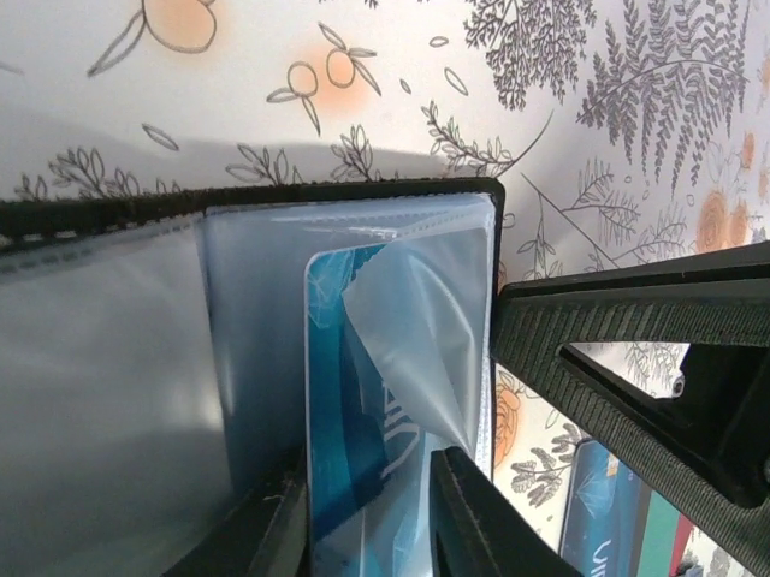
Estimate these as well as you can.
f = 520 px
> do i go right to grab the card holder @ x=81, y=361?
No
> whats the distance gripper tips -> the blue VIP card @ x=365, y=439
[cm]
Estimated at 0.7 centimetres.
